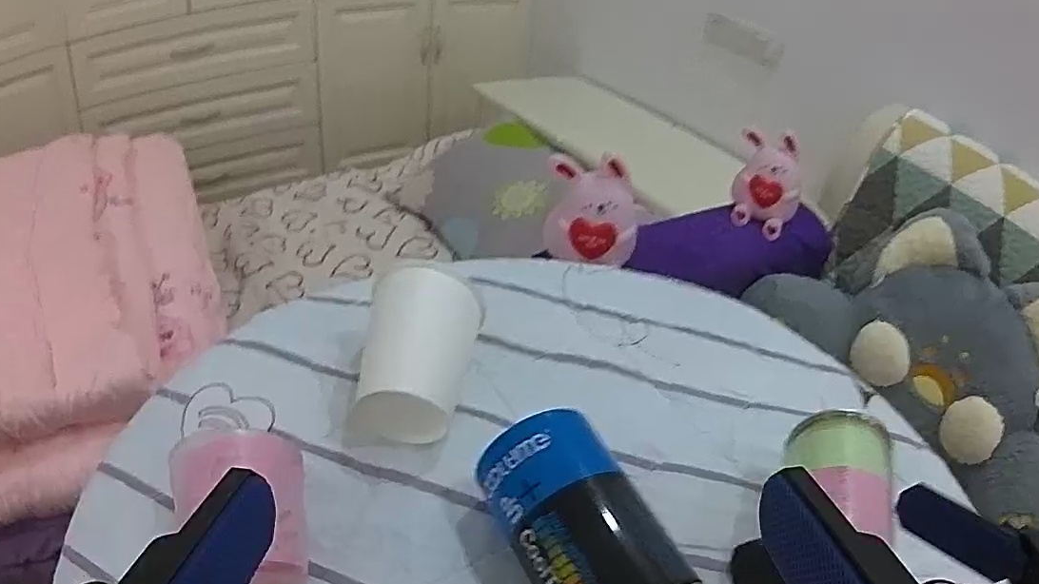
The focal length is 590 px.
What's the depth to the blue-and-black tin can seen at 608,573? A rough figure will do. 21 cm.
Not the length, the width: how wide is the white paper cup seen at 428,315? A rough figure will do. 6 cm.
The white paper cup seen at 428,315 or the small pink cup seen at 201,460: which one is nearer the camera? The small pink cup.
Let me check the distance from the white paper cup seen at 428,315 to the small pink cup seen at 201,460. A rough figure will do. 15 cm.
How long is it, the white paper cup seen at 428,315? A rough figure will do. 10 cm.
